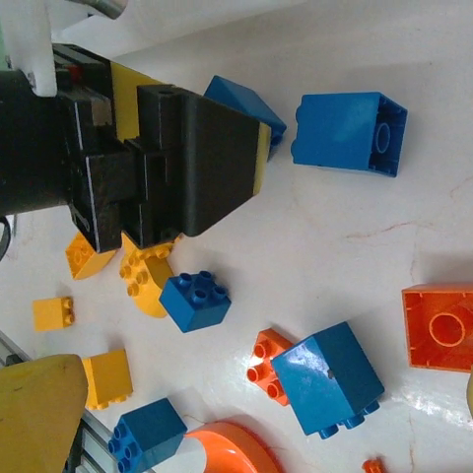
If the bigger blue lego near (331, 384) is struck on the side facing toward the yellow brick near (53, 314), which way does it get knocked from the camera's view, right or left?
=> right
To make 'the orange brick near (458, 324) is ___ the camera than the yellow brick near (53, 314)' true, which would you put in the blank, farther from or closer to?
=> closer to
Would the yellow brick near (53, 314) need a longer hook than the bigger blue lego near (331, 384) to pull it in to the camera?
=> yes
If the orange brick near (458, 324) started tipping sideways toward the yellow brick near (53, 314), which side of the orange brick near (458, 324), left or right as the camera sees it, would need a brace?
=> left
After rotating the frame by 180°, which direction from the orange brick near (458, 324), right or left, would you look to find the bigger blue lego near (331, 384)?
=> right
